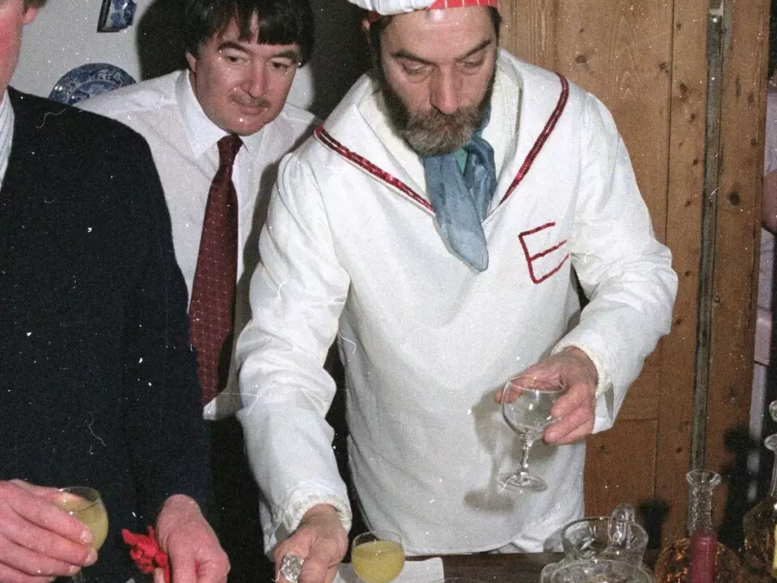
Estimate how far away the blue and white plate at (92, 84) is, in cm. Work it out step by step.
Endpoints: (48, 97), (124, 70)
Real size ≈ 29.8 cm
Size in pixels = √((124 − 48)² + (97 − 70)²) = 81 px
Focal length ≈ 1000 px
Depth = focal length × real size / size in pixels = 1000 × 29.8 / 81 = 367.9 cm
